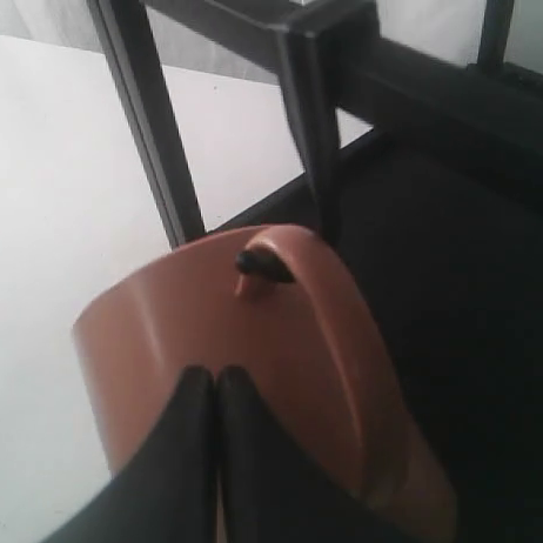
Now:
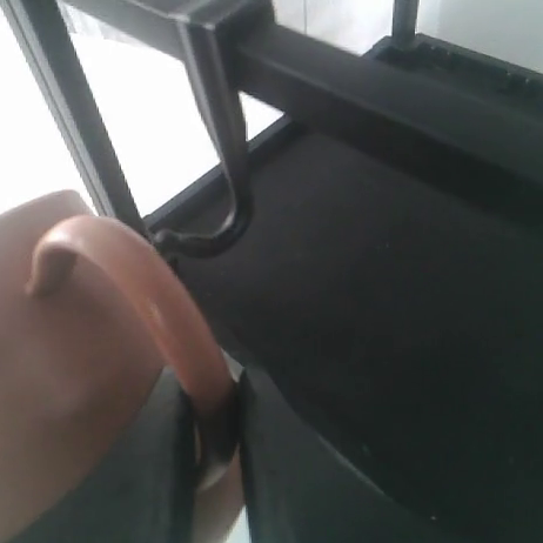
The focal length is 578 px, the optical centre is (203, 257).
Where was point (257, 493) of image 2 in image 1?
on the gripper
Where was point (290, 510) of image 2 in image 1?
on the gripper
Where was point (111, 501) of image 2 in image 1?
on the gripper
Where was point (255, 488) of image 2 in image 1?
on the gripper
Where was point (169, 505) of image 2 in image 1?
on the gripper
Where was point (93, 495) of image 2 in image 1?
on the gripper
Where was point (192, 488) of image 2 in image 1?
on the gripper
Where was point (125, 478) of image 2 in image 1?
on the gripper
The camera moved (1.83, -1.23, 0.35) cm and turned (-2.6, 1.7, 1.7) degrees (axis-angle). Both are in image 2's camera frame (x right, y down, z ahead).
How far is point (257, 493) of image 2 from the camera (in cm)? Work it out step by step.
Same point in image 1: it moves with the camera, so can't triangulate
Estimated depth ≈ 9.2 cm
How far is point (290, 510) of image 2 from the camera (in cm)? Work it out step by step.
Same point in image 1: it moves with the camera, so can't triangulate
Estimated depth ≈ 6.8 cm
